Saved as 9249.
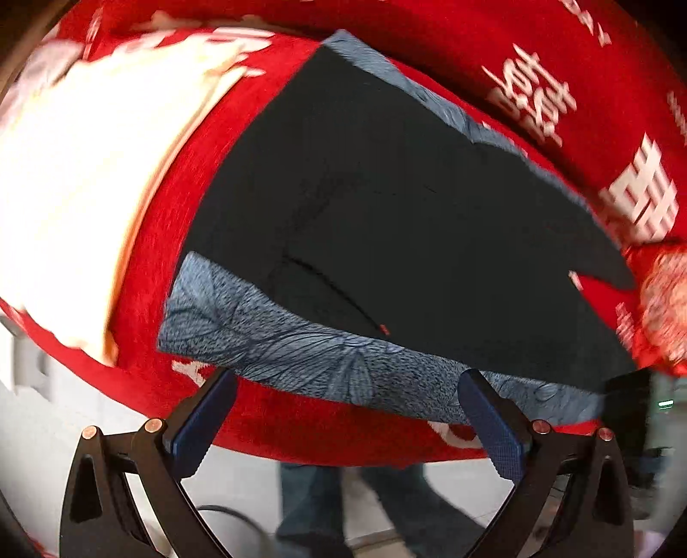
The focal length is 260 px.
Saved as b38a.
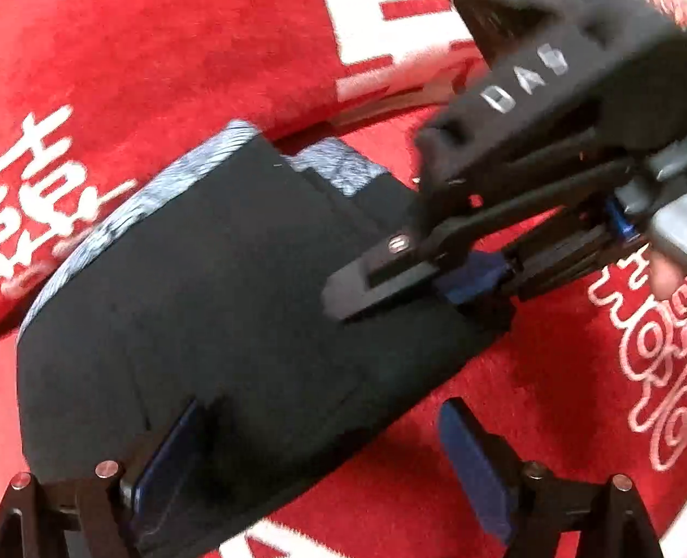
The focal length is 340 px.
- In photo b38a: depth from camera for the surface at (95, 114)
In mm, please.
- 152 millimeters
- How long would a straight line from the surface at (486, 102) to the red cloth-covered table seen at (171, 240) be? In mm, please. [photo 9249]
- 444 millimeters
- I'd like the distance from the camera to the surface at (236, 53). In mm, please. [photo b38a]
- 173 millimeters
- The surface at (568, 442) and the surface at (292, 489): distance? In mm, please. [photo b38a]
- 138 millimeters
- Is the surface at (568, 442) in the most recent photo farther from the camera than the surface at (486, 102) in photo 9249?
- No
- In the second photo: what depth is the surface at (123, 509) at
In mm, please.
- 57 millimeters
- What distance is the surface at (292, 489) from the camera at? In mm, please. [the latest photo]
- 120 millimeters
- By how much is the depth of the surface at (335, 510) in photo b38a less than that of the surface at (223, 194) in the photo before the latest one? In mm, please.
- 21 millimeters
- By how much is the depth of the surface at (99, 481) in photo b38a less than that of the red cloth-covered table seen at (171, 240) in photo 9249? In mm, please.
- 90 millimeters
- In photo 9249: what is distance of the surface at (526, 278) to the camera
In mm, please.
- 218 millimeters
